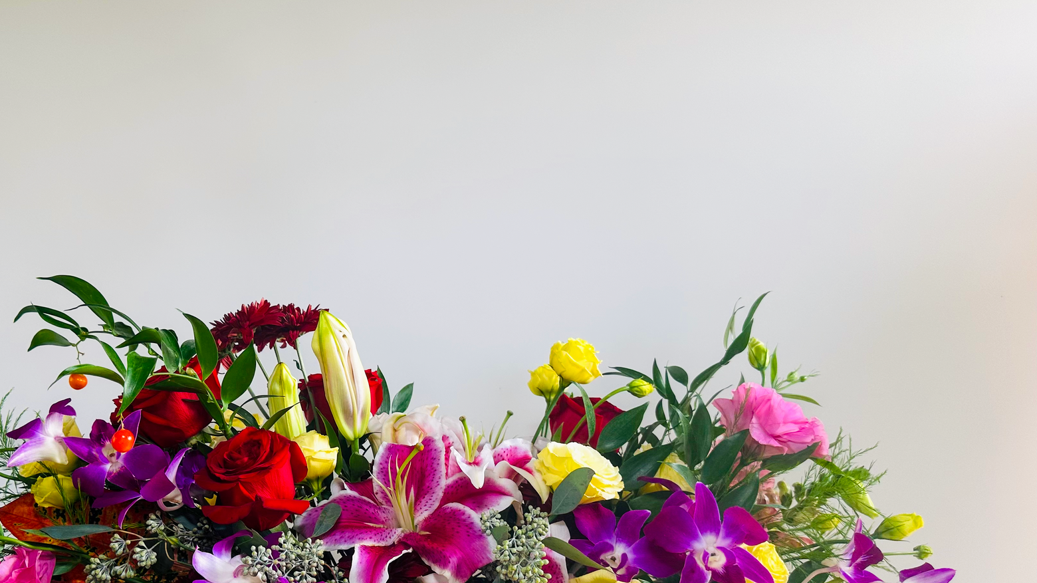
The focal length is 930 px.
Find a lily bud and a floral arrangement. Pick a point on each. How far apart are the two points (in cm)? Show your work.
Lily bud: pixel (342, 377), depth: about 65.1 cm
Floral arrangement: pixel (394, 556), depth: about 62.2 cm
Difference in the image plane: about 12.6 cm
Depth difference = 65.1 - 62.2 = 2.9 cm
Distance = sqrt(difference in the image plane^2 + depth difference^2) = sqrt(12.6^2 + 2.9^2) = 12.9 cm
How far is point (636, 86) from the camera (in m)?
0.95
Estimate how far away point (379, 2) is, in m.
0.97
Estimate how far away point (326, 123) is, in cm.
97.8
